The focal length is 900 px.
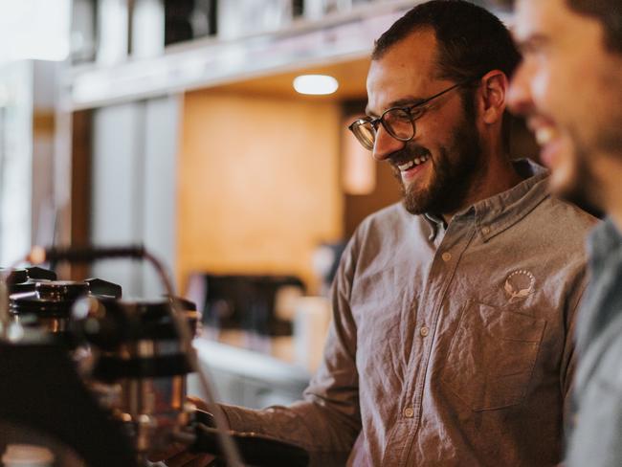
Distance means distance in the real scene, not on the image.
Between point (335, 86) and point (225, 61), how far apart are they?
495mm

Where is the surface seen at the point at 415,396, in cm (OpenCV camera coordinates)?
(17, 26, 145)

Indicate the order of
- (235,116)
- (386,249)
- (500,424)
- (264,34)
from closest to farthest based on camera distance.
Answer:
(500,424)
(386,249)
(264,34)
(235,116)

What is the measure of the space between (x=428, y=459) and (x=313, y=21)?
2283mm

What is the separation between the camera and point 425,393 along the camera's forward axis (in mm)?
1435

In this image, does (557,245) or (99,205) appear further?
(99,205)

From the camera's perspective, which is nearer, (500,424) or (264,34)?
(500,424)

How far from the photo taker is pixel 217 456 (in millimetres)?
1064

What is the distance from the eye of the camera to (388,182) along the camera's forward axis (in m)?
4.49

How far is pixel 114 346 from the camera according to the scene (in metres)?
0.93

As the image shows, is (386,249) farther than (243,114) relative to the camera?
No

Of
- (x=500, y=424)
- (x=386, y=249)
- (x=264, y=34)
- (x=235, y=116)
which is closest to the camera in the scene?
(x=500, y=424)

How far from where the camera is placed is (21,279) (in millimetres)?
1200

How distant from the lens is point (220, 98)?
464 centimetres

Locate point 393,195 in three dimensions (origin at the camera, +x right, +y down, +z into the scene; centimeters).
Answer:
(41, -19, 443)

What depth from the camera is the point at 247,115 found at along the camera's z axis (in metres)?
4.70

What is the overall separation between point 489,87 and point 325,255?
2.81m

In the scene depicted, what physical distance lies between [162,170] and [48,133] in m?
0.98

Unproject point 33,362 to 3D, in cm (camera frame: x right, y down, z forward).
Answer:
(-27, 12, 87)

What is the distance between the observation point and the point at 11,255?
5.58 meters

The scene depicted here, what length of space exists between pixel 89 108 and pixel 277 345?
214cm

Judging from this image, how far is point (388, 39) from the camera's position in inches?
61.1

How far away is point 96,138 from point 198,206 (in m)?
1.06
